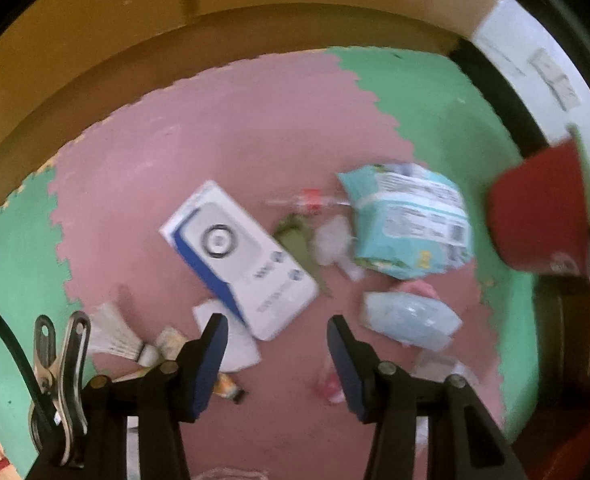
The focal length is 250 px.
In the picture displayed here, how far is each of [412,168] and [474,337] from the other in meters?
0.290

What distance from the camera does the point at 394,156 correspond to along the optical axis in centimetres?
35.3

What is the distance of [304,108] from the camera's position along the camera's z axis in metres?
0.342

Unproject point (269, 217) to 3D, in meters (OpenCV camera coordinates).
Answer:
(-0.030, -0.026, 0.288)

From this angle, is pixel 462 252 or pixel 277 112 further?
pixel 277 112

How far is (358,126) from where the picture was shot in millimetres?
353

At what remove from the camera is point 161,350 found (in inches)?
8.97

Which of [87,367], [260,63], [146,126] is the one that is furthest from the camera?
[260,63]

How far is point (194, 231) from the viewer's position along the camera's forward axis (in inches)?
9.33

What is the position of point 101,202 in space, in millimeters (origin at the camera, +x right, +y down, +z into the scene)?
(-254, -56, 253)

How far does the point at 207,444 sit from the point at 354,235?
31.0cm

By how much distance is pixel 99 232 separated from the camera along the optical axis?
0.799ft

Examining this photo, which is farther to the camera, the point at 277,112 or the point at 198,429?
the point at 277,112

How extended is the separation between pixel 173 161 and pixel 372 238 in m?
0.262

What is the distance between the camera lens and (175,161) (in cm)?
28.5

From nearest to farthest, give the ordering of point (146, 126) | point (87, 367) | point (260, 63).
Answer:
point (87, 367) < point (146, 126) < point (260, 63)

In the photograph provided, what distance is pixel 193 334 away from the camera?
24.0cm

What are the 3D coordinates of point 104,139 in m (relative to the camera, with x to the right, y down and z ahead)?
(-0.284, -0.162, 0.273)

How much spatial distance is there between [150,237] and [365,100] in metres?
0.401

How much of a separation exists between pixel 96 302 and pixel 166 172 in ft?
0.619

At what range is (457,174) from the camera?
382 mm

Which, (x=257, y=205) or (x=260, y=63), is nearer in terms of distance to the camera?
(x=257, y=205)

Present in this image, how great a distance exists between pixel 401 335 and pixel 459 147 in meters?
0.407
